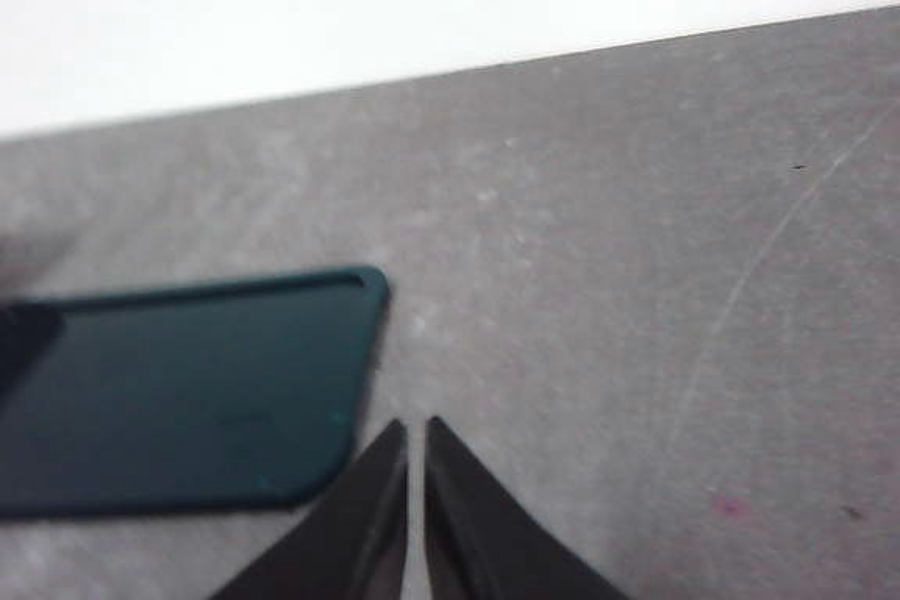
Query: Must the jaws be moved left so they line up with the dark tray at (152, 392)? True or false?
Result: True.
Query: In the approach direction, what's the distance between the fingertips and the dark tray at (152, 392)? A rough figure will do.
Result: About 20cm.
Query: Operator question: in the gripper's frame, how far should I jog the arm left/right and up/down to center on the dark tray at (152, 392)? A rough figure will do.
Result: Left by 13cm, down by 11cm.
